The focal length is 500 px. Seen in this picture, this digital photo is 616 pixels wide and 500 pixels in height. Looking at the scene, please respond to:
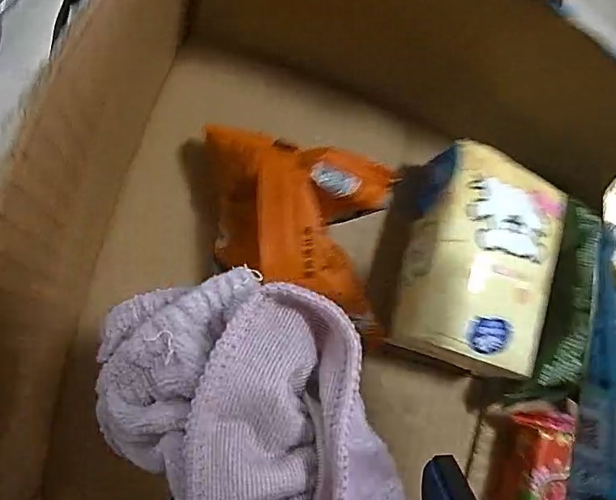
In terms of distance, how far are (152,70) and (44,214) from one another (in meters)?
0.08

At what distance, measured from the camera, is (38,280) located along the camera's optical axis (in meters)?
0.12

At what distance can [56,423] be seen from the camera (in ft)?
0.56

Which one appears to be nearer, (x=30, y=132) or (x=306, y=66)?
(x=30, y=132)

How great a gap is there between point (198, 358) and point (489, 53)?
0.15 metres

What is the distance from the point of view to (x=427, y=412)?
0.722ft

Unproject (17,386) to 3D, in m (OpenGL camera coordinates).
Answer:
(-0.085, -0.036, -0.123)

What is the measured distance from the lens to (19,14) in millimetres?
455

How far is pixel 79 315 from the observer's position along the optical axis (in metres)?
0.18

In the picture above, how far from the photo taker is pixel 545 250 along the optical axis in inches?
7.95

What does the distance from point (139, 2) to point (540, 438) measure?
0.800 feet

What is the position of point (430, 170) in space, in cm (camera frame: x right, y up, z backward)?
(5.7, 3.8, -22.8)

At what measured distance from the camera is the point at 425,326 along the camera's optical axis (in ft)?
0.62

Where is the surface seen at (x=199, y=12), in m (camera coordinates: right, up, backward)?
(-0.045, 0.102, -0.192)

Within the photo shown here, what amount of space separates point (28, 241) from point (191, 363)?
58mm

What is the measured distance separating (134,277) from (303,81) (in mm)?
115

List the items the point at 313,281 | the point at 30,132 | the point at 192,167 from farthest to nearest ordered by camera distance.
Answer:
the point at 192,167, the point at 313,281, the point at 30,132

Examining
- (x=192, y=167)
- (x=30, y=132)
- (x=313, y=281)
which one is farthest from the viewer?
(x=192, y=167)

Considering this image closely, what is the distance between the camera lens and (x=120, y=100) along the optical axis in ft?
0.49

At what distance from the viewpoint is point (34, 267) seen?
0.389ft

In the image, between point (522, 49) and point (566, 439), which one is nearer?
point (522, 49)

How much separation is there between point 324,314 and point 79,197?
3.73 inches

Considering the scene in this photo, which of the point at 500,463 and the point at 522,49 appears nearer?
the point at 522,49
